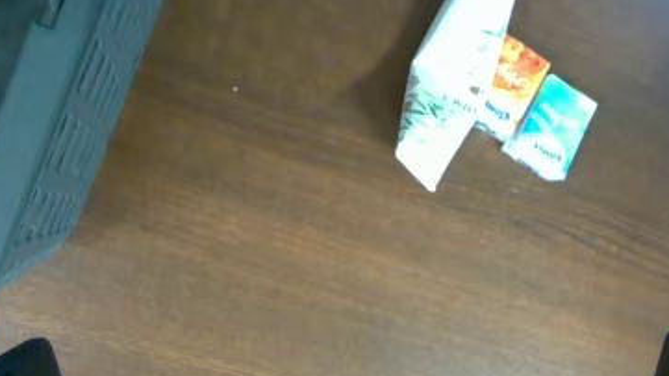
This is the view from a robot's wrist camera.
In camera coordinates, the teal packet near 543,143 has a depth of 488 mm.
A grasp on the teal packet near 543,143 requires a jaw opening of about 51 mm.
